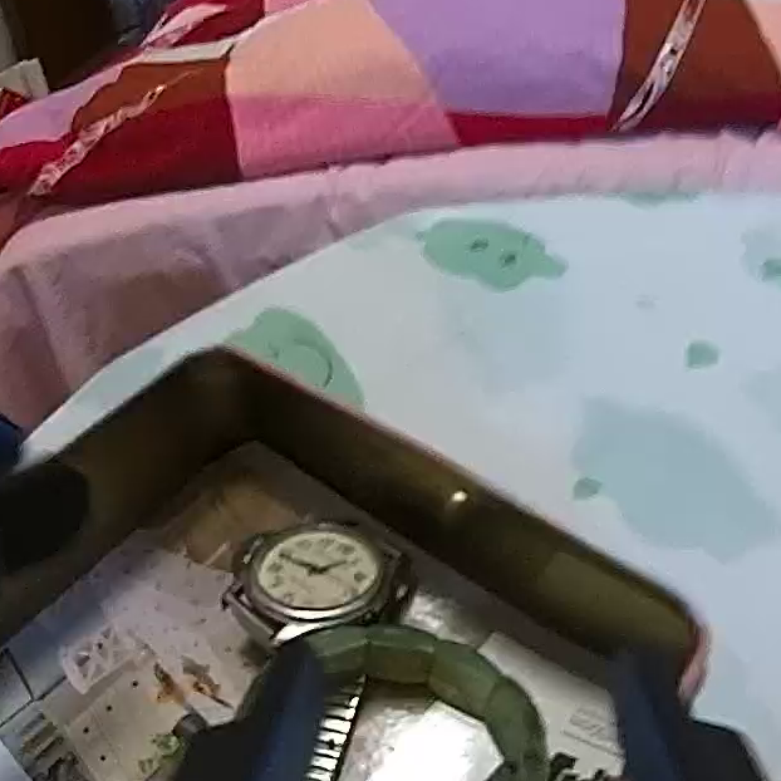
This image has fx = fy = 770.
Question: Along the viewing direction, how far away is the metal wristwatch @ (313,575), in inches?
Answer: I'd estimate 7.1 in.

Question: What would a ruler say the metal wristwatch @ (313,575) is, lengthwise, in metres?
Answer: 0.046 m, roughly.

